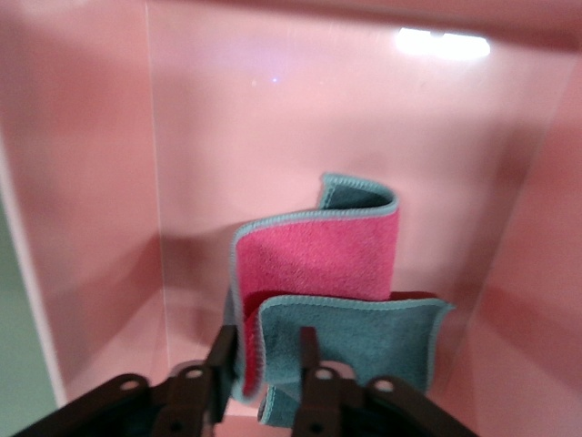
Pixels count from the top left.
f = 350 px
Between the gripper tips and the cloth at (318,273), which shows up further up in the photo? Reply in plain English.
The cloth at (318,273) is further up in the photo.

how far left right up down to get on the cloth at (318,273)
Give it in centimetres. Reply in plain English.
Move the gripper 2.7 cm right and 2.2 cm up.

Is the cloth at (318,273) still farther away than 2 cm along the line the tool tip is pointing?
Yes

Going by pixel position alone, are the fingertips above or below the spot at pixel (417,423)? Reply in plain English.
The fingertips appear above the spot at pixel (417,423) in the photo.

